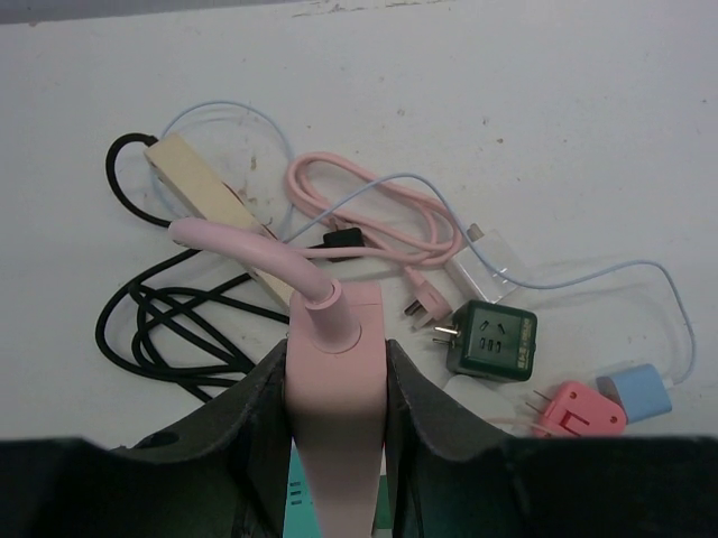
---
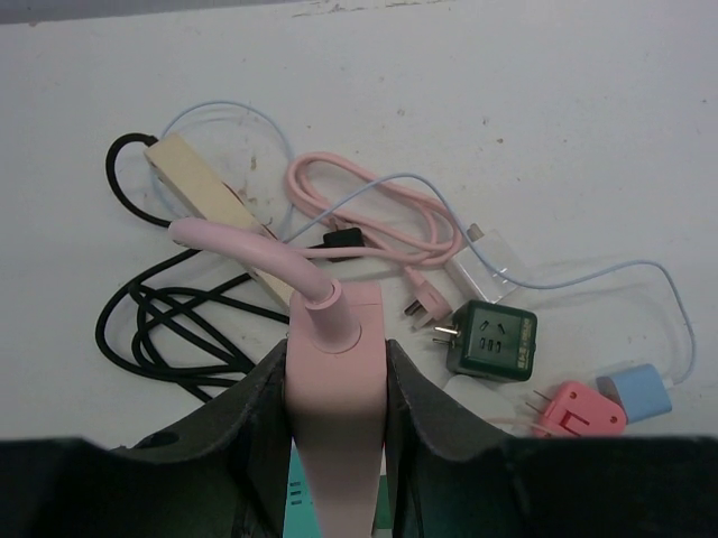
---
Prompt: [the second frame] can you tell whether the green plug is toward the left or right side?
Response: Right

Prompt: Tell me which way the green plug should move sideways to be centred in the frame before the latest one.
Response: Left

